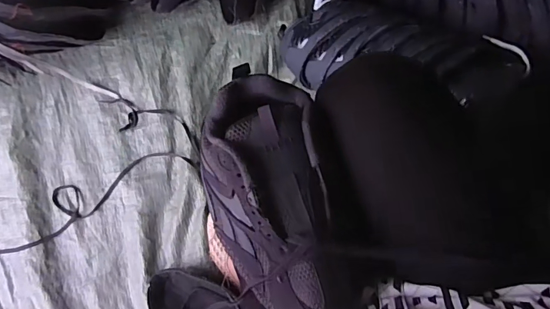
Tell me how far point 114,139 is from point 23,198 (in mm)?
208

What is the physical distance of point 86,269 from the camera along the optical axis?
0.816m

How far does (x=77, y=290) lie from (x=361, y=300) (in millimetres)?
632

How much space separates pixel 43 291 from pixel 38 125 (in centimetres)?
31.7

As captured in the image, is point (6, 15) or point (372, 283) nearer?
point (372, 283)

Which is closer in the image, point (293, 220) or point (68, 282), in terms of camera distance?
point (293, 220)

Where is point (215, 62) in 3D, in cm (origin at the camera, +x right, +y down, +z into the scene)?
(-10.8, -16.8, 80.6)

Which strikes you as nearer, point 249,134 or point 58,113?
point 249,134

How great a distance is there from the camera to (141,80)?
2.699ft

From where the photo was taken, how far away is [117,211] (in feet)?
2.669

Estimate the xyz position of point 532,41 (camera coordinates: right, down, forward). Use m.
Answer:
(0.394, -0.171, 0.658)

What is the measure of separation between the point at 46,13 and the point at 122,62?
15.2 cm

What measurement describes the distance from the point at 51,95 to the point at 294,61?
48.5cm

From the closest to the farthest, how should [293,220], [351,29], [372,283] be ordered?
[293,220] < [372,283] < [351,29]

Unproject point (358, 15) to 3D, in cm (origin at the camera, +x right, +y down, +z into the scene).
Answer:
(12.4, -20.4, 64.5)

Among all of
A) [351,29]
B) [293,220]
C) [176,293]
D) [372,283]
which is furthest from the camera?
[176,293]

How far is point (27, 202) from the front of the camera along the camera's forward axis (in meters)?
0.826

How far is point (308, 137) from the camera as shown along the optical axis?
0.363m

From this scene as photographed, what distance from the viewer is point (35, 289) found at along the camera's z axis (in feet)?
2.666

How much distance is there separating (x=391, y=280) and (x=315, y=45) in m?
0.393

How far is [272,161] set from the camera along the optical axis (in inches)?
14.21

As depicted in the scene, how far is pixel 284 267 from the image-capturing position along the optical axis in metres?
0.368

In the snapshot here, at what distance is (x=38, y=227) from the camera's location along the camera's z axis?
823mm
